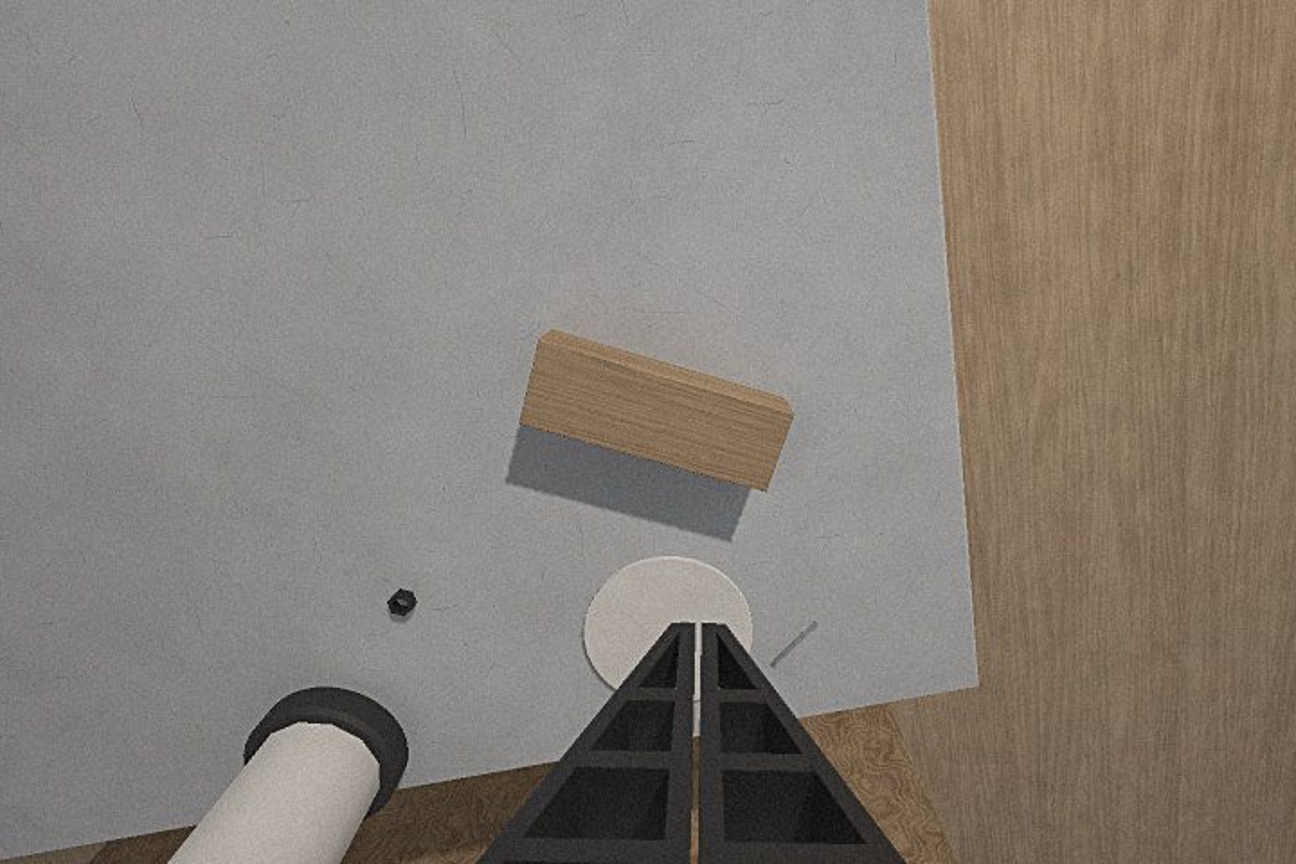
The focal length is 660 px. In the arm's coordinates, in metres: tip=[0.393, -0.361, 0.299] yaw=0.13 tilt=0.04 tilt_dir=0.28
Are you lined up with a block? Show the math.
Block: pixel (656, 411)
Spot straight below the gripper: (686, 366)
Offset right in the picture ≈ -0.014 m
Offset up in the picture ≈ -0.015 m
Picture right, in the arm's axes = (cos(yaw), sin(yaw)) = (cos(0.13), sin(0.13)) = (0.992, 0.130)
Picture up, in the arm's axes = (-sin(yaw), cos(yaw)) = (-0.130, 0.992)
Move = offset right × picture right + offset up × picture up = -0.014 × (0.992, 0.130) + (-0.015) × (-0.130, 0.992) = (-0.012, -0.017) m
Goal = tip + move = (0.393, -0.361) + (-0.012, -0.017) = (0.381, -0.378) m
Distance to move = √((-0.012)² + (-0.017)²) = 0.021 m
Lined up (within 0.02 m)? 0.021 ≥ 0.02, so no
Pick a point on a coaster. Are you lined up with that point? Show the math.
Coaster: pixel (657, 603)
Spot straight below the gripper: (686, 366)
Offset right in the picture ≈ -0.015 m
Offset up in the picture ≈ -0.140 m
Picture right, in the arm's axes = (cos(yaw), sin(yaw)) = (cos(0.13), sin(0.13)) = (0.992, 0.130)
Picture up, in the arm's axes = (-sin(yaw), cos(yaw)) = (-0.130, 0.992)
Move = offset right × picture right + offset up × picture up = -0.015 × (0.992, 0.130) + (-0.140) × (-0.130, 0.992) = (0.003, -0.141) m
Goal = tip + move = (0.393, -0.361) + (0.003, -0.141) = (0.396, -0.502) m
Distance to move = √(0.003² + (-0.141)²) = 0.141 m
Lined up (within 0.02 m)? 0.141 ≥ 0.02, so no
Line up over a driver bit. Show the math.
Driver bit: pixel (794, 643)
Spot straight below the gripper: (686, 366)
Offset right in the picture ≈ 0.067 m
Offset up in the picture ≈ -0.167 m
Picture right, in the arm's axes = (cos(yaw), sin(yaw)) = (cos(0.13), sin(0.13)) = (0.992, 0.130)
Picture up, in the arm's axes = (-sin(yaw), cos(yaw)) = (-0.130, 0.992)
Move = offset right × picture right + offset up × picture up = 0.067 × (0.992, 0.130) + (-0.167) × (-0.130, 0.992) = (0.088, -0.157) m
Goal = tip + move = (0.393, -0.361) + (0.088, -0.157) = (0.481, -0.518) m
Distance to move = √(0.088² + (-0.157)²) = 0.180 m
Already lined up (within 0.02 m)? 0.180 ≥ 0.02, so no
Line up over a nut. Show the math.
Nut: pixel (398, 607)
Spot straight below the gripper: (686, 366)
Offset right in the picture ≈ -0.164 m
Offset up in the picture ≈ -0.143 m
Picture right, in the arm's axes = (cos(yaw), sin(yaw)) = (cos(0.13), sin(0.13)) = (0.992, 0.130)
Picture up, in the arm's axes = (-sin(yaw), cos(yaw)) = (-0.130, 0.992)
Move = offset right × picture right + offset up × picture up = -0.164 × (0.992, 0.130) + (-0.143) × (-0.130, 0.992) = (-0.144, -0.163) m
Goal = tip + move = (0.393, -0.361) + (-0.144, -0.163) = (0.249, -0.524) m
Distance to move = √((-0.144)² + (-0.163)²) = 0.217 m
Already lined up (within 0.02 m)? 0.217 ≥ 0.02, so no
